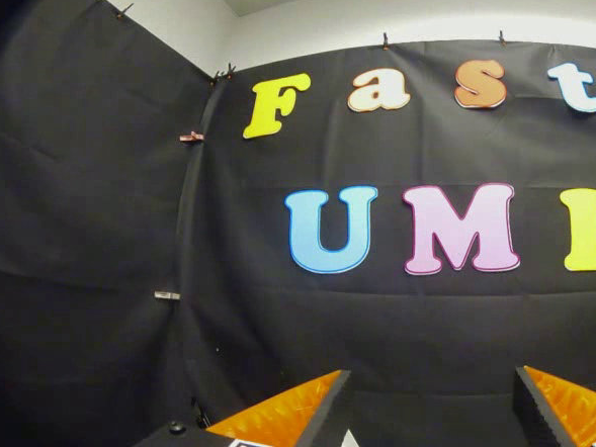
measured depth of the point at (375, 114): 49 in
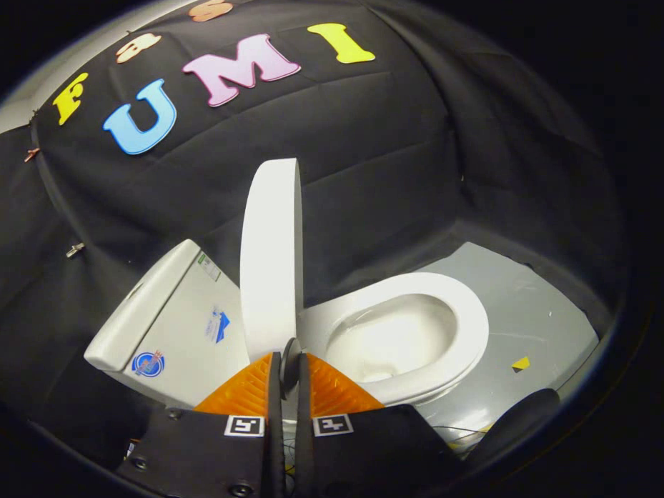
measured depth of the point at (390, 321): 18 in
